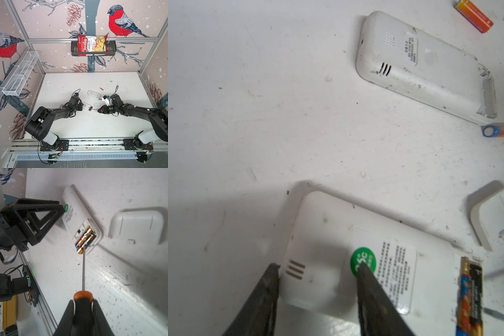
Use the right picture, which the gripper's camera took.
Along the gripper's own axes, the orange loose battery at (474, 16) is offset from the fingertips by 6.6 inches right, 5.0 inches up and 7.0 inches forward.
